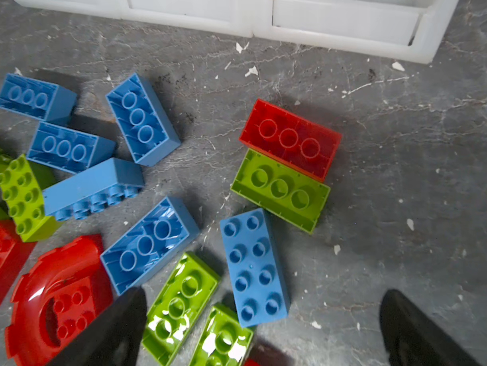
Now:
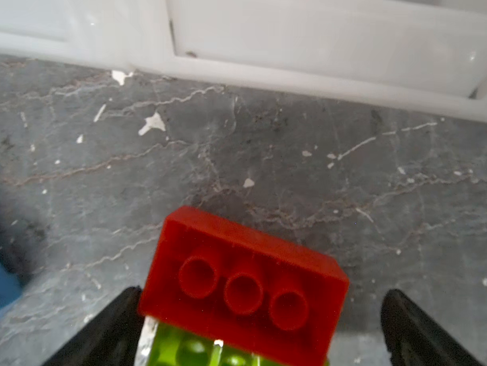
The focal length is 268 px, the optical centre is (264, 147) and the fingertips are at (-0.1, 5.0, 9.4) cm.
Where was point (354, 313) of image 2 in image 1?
[351, 180]
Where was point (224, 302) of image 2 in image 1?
[279, 141]
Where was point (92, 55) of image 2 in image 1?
[238, 27]
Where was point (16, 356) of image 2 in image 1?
[169, 178]
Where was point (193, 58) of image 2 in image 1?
[280, 27]
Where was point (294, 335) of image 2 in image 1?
[312, 164]
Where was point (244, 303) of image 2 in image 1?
[288, 143]
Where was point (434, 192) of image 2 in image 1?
[405, 115]
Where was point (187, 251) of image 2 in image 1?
[264, 116]
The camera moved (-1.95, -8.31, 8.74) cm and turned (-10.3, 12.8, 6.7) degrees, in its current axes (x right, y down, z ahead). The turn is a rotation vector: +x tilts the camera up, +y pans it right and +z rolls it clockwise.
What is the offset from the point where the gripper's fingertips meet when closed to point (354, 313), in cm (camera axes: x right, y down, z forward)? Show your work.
Same point in image 1: (351, 180)
Lens distortion: small
Corrected for the turn = (351, 180) rotated by (10.3, -12.8, -6.7) degrees = (288, 125)
Disparity in y = 125 - 313 = -188 px
Pixels from centre = 125 - 147 = -22 px
Depth = (focal length × move down - pixels from centre × move ahead) / disparity = (268 × (-8.31) - (-22) × 8.74) / (-188) = (-2227.08 - (-192.28)) / (-188) = -2034.8 / (-188) = 10.8 cm
Right of the camera ≈ 3.7 cm
Down from the camera ≈ 6.2 cm
From the fingertips = (right, down, depth) - fingertips = (3.7, 6.2, 10.8) - (-0.1, 5.0, 9.4) = (3.8, 1.2, 1.4) cm
Would the fingertips close on that exact spot? no
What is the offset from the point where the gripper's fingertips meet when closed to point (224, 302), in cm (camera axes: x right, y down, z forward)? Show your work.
Same point in image 1: (279, 141)
Lens distortion: small
Corrected for the turn = (279, 141) rotated by (10.3, -12.8, -6.7) degrees = (215, 93)
Disparity in y = 93 - 302 = -209 px
Pixels from centre = 93 - 147 = -54 px
Depth = (focal length × move down - pixels from centre × move ahead) / disparity = (268 × (-8.31) - (-54) × 8.74) / (-209) = (-2227.08 - (-471.96)) / (-209) = -1755.12 / (-209) = 8.4 cm
Right of the camera ≈ -1.2 cm
Down from the camera ≈ 4.6 cm
From the fingertips = (right, down, depth) - fingertips = (-1.2, 4.6, 8.4) - (-0.1, 5.0, 9.4) = (-1.1, -0.4, -1.0) cm
Would the fingertips close on that exact spot? yes
